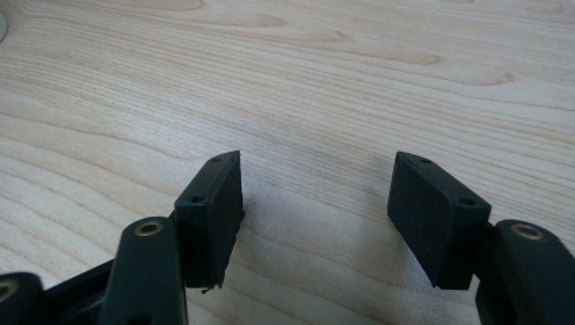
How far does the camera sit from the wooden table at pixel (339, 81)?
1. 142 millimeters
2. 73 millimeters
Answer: 1
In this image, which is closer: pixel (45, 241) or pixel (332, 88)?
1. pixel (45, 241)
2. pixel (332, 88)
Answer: 1
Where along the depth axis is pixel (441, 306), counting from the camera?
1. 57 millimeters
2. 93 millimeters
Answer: 2
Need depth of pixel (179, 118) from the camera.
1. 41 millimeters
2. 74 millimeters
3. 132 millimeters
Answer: 3
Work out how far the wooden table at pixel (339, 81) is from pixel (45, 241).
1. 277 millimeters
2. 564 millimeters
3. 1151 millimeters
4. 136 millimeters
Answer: 4
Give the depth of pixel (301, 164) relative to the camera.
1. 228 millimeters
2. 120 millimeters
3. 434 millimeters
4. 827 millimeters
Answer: 2
